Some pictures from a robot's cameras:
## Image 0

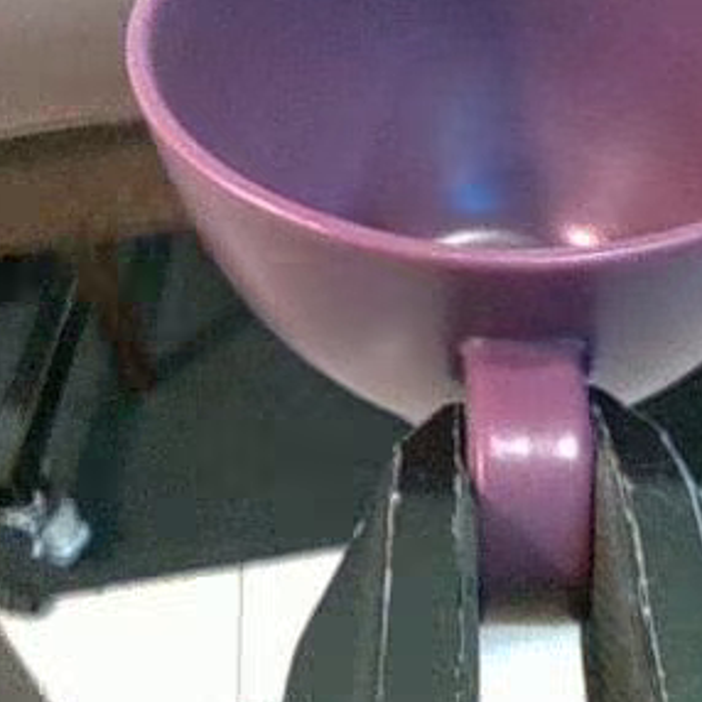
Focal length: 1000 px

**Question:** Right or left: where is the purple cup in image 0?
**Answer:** right

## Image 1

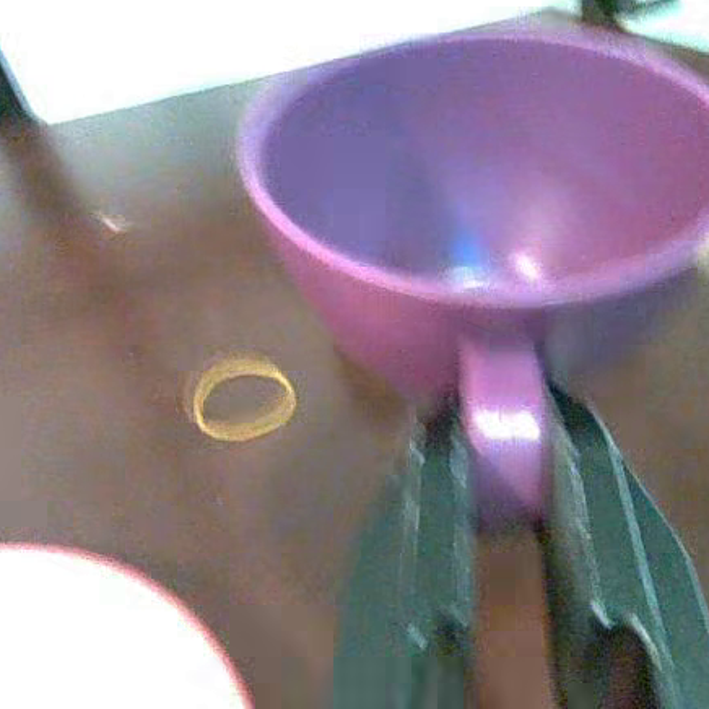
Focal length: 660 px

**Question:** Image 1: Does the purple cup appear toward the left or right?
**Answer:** right

